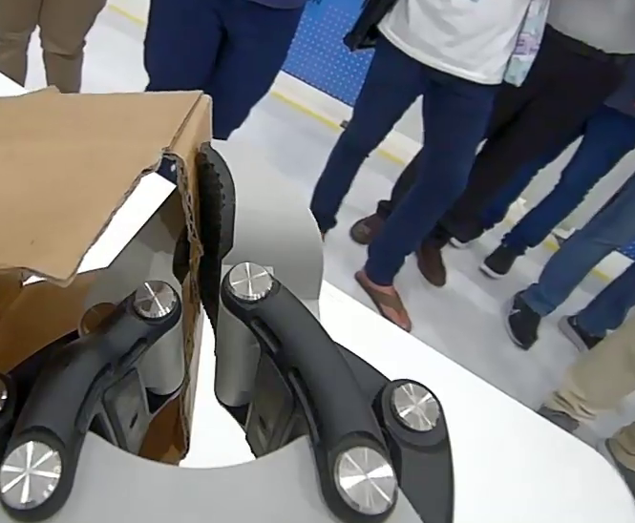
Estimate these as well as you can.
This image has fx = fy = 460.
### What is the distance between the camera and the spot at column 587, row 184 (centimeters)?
218 centimeters

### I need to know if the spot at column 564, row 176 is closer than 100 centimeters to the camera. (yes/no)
no

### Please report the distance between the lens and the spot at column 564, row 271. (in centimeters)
205 centimeters

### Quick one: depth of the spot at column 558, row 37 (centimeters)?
149 centimeters

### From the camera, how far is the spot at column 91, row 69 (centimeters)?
200 centimeters

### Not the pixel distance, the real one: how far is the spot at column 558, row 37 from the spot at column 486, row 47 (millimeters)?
383 millimeters

